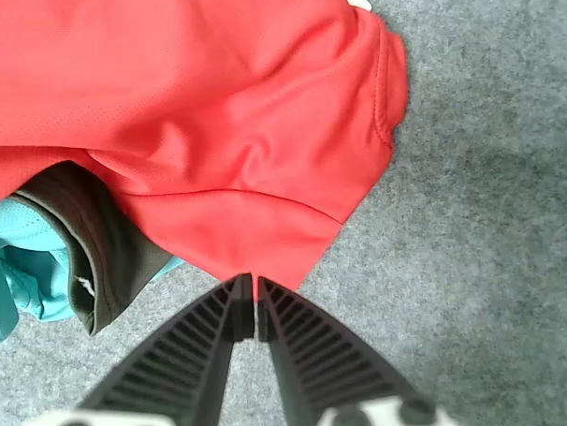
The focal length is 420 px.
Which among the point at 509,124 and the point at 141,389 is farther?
the point at 509,124

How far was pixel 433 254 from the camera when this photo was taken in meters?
0.232

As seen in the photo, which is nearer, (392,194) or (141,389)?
(141,389)

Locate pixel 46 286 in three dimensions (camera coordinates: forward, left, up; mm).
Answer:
(229, 129, -40)

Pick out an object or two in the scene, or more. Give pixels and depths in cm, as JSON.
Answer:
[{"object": "red shirt", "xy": [215, 110], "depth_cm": 18.2}, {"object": "teal shirt", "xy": [18, 259], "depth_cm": 22.2}, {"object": "dark olive shirt", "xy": [94, 242], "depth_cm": 17.0}]

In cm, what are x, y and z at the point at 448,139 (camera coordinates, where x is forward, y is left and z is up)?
(22.7, -8.7, 3.8)

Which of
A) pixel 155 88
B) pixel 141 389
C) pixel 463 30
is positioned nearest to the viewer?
pixel 141 389

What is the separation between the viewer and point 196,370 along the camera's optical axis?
91mm

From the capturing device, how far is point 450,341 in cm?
23.3

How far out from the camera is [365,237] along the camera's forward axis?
23.1cm

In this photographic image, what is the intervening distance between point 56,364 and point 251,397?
111 mm

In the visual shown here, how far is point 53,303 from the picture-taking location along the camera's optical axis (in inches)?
9.07

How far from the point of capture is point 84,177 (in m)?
0.174

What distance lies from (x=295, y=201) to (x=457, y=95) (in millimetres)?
103

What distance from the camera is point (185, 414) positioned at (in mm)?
80

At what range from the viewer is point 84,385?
0.784 ft

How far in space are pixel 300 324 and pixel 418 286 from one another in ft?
0.464

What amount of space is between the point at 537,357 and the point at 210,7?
23.6 cm
